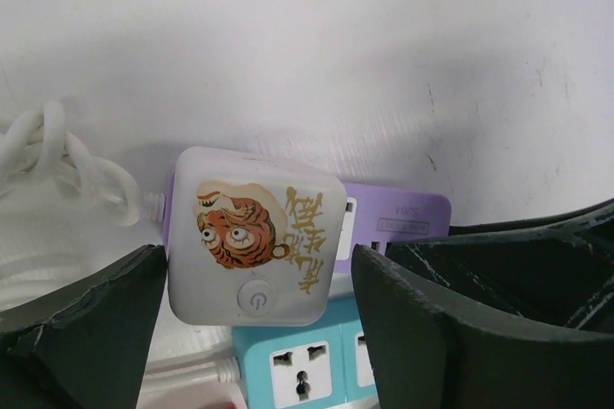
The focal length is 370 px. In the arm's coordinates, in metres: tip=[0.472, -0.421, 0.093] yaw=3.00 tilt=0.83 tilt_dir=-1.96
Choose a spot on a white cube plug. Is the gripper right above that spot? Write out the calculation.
White cube plug: pixel (257, 234)
Spot straight below the gripper: (251, 253)
Gap right in the picture ≈ -0.004 m
Gap up in the picture ≈ 0.012 m
Picture right, in the arm's axes = (cos(yaw), sin(yaw)) = (cos(3.00), sin(3.00)) = (-0.990, 0.141)
Picture up, in the arm's axes = (-sin(yaw), cos(yaw)) = (-0.141, -0.990)
Move = gap right * picture right + gap up * picture up = -0.004 * (-0.990, 0.141) + 0.012 * (-0.141, -0.990) = (0.002, -0.012) m
Goal = tip + move = (0.472, -0.421) + (0.002, -0.012) = (0.474, -0.433) m
Length of the move = sqrt(0.002^2 + (-0.012)^2) = 0.012 m
Lined up (within 0.02 m)? 0.012 < 0.02, so yes
